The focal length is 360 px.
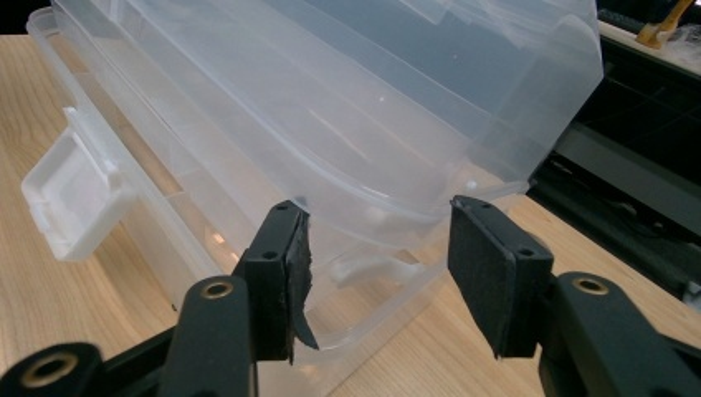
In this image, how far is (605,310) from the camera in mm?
61

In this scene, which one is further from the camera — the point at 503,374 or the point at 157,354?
the point at 503,374

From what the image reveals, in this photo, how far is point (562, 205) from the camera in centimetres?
164.0

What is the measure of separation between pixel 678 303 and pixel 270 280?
17.64 inches

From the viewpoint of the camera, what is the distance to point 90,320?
21.1 cm

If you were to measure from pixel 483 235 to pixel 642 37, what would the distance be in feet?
4.017

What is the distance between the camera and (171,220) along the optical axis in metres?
0.151

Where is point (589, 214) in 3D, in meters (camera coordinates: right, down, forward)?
(1.103, 0.074, 1.645)

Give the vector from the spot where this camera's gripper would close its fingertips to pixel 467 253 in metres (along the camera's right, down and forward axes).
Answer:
(0.021, 0.008, -0.022)

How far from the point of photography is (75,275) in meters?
0.228

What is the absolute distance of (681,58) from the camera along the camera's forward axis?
0.891 meters

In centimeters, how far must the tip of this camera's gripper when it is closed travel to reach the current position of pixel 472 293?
3.6

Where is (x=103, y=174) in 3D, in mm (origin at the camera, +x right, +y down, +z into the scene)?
(-121, -12, 176)

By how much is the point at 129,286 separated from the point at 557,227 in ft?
1.351

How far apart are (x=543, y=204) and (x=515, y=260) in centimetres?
176.1

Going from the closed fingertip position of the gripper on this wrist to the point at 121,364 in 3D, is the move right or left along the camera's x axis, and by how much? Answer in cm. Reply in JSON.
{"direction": "left", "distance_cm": 4.7}

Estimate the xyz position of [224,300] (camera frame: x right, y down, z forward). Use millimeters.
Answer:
(-23, 18, 64)

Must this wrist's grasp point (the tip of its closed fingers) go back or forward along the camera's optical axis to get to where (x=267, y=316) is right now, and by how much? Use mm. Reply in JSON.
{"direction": "back", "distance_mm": 38}

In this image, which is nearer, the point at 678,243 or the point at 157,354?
the point at 157,354

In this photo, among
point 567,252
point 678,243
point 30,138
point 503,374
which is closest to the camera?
point 503,374

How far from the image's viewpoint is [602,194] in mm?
1748

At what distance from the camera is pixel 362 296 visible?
265mm

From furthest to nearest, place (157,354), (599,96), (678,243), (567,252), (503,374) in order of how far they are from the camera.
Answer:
(678,243) > (599,96) > (567,252) > (503,374) > (157,354)

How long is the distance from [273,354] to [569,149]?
169.6 centimetres

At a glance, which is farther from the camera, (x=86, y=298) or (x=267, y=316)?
(x=86, y=298)

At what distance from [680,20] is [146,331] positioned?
4.511ft

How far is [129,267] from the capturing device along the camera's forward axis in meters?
0.241
